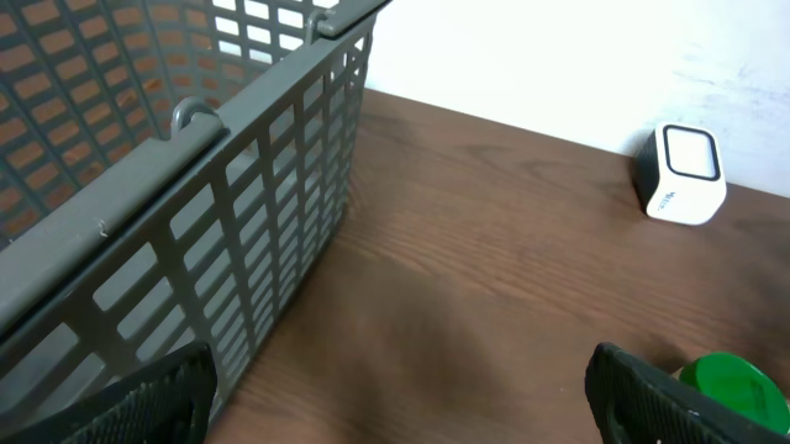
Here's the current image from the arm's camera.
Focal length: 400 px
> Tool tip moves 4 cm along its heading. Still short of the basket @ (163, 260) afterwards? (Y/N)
Y
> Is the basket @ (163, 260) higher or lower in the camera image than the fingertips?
higher
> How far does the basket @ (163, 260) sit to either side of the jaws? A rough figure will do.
left: 9 cm
